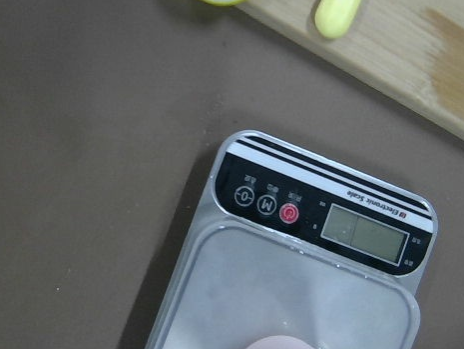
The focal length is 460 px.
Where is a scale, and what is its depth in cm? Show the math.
Position in the image: (305, 248)
Edge pixels: (177, 262), (409, 348)
Size in the image = √((409 - 177)² + (348 - 262)²) = 247 px
True size ≈ 14.7 cm
Distance from the camera = focal length · true size / size in the image = 460 · 14.7 / 247 = 27.4 cm
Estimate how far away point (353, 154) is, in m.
0.304
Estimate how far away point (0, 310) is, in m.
0.278
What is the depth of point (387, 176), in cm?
30.7
